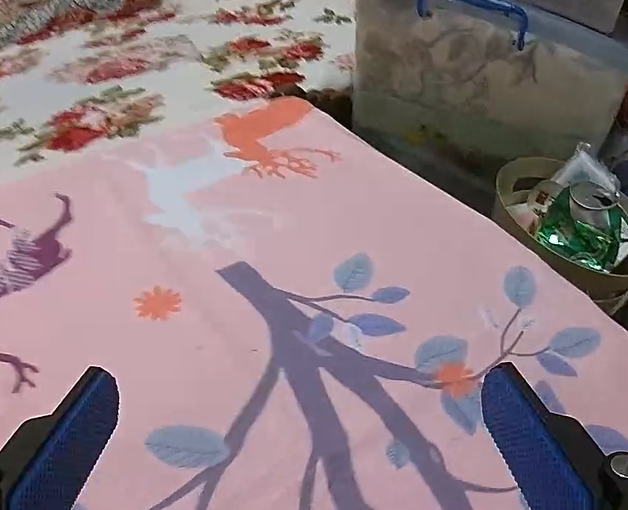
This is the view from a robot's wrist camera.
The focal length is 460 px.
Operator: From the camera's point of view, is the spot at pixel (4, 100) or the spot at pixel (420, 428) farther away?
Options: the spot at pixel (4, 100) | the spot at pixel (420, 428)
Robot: the spot at pixel (4, 100)
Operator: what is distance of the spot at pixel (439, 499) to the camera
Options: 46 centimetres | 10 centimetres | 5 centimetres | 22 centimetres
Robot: 22 centimetres
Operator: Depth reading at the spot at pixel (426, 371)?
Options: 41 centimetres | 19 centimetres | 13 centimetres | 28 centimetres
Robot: 28 centimetres
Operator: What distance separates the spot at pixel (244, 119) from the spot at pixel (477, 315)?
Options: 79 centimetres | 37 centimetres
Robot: 37 centimetres
